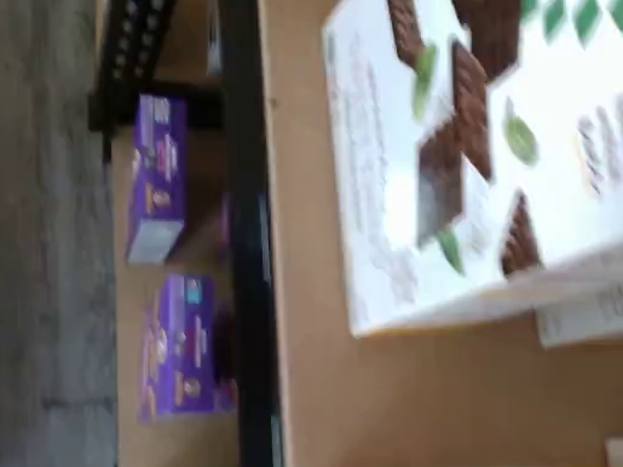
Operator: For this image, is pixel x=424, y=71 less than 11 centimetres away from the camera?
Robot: no
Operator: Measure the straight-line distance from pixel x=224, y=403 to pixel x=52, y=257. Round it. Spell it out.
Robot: thirty-two centimetres
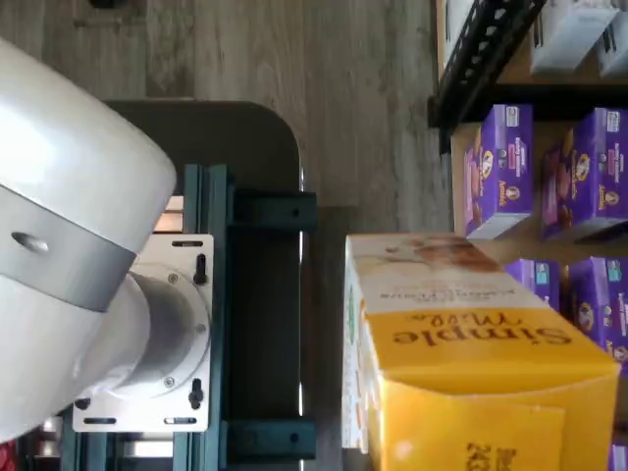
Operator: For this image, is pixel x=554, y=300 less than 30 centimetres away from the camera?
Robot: no
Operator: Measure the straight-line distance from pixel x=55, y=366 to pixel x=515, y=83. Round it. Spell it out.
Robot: eighty centimetres
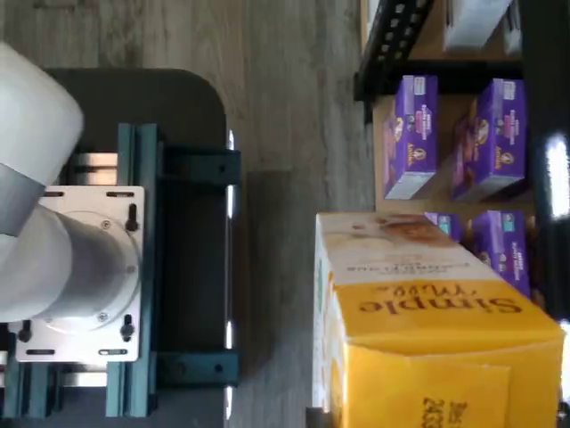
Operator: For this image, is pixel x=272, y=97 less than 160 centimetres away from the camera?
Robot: yes
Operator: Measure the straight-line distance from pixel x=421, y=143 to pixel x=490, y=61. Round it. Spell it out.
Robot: twenty-nine centimetres
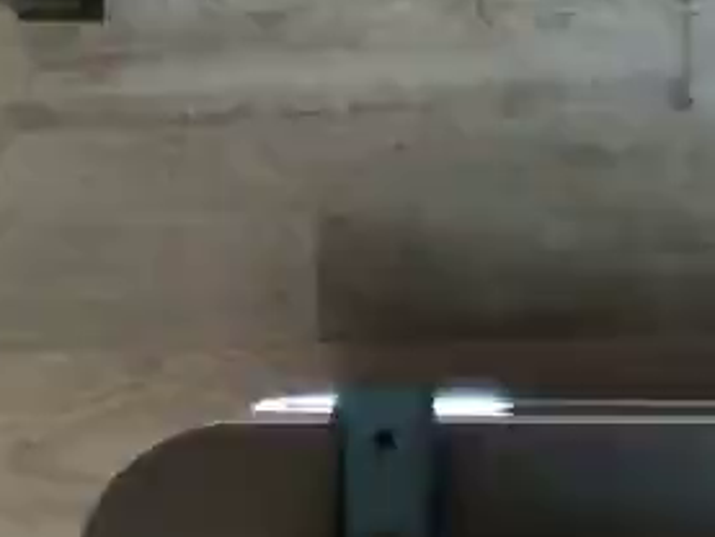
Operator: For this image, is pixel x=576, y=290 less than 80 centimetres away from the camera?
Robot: no
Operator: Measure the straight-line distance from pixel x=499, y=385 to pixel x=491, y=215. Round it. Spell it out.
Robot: eleven centimetres
